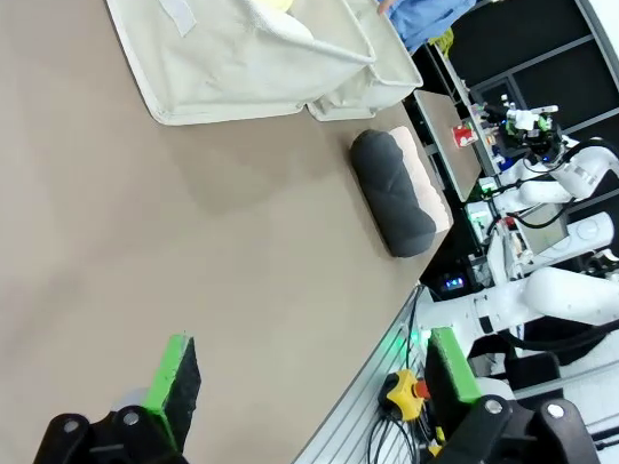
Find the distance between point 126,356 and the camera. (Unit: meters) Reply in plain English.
0.252 m.

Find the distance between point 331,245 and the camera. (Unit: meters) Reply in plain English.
0.520 m.

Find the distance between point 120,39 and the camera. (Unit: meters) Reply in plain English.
0.336 m.

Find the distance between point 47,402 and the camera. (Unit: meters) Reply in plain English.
0.194 m.

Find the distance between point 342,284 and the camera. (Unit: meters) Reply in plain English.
0.509 m.

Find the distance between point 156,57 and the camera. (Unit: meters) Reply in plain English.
0.328 m.

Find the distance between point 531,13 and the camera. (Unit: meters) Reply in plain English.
3.516 m, roughly.

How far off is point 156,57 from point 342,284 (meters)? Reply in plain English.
Close to 0.334 m.

